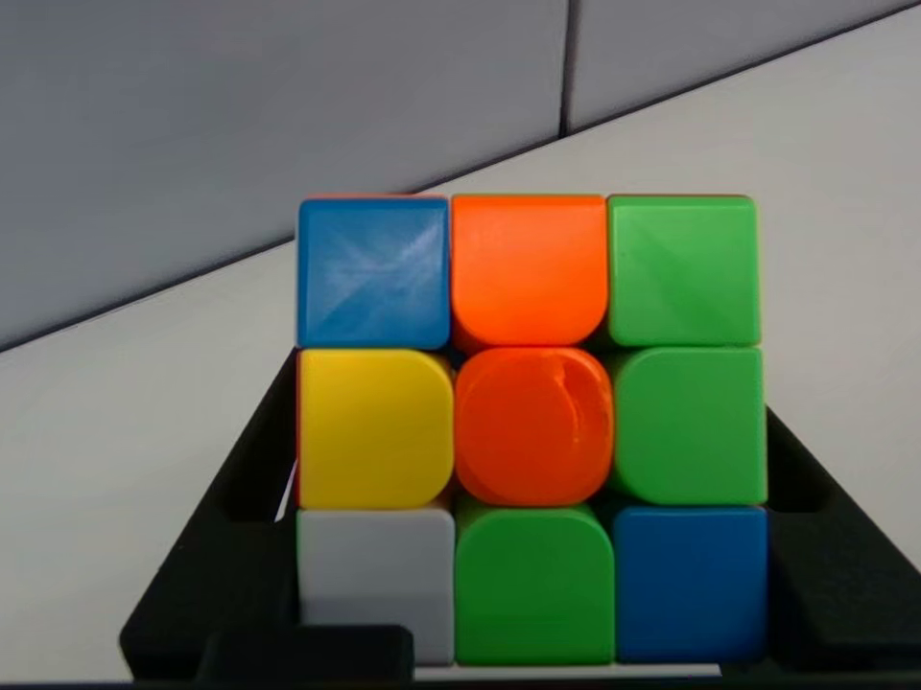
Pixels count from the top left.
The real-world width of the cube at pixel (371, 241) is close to 1.9 centimetres.
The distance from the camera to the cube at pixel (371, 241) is 7.7 centimetres.
